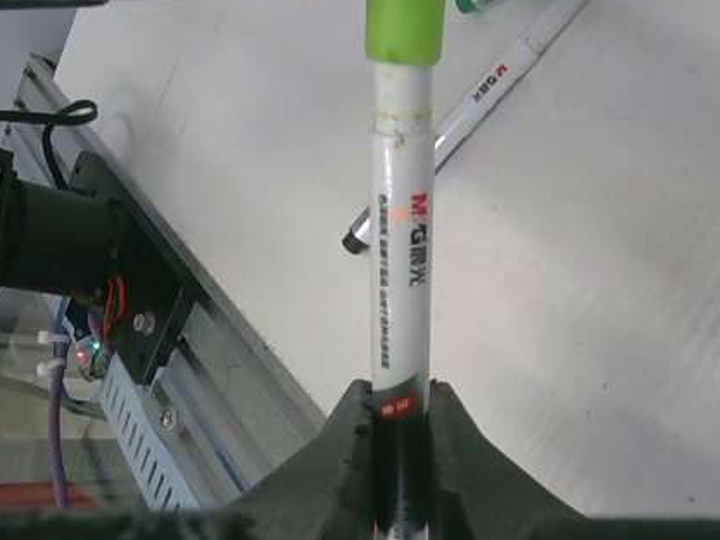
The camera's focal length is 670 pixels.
<question>Do you think the point at [468, 140] or the green cap @ [408, 4] is closer to the camera?</question>
<answer>green cap @ [408, 4]</answer>
<question>how much deeper in the frame is the point at [195, 185] than the point at [216, 437]
Report lengths in m. Round it. Leave out the unit.</question>
<answer>0.06</answer>
<question>What's the camera depth reading for the point at [491, 240]? Report lengths in m. Round it. Leave out the unit.</question>
<answer>0.23</answer>
<question>Can you tell how far the point at [109, 382] is from the camera? Report lengths in m. Round it. Leave out the unit.</question>
<answer>0.42</answer>
